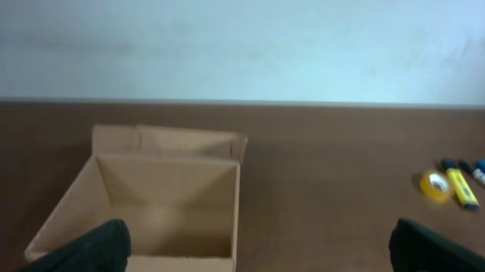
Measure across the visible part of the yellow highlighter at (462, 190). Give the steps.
Actual span: about 11.3 cm
Opposite edges: (447, 160), (473, 210)
Span in pixels = sqrt((473 - 447)^2 + (210 - 160)^2) = 56 px
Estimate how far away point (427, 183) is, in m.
0.498
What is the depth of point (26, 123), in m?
0.518
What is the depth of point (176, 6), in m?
0.515
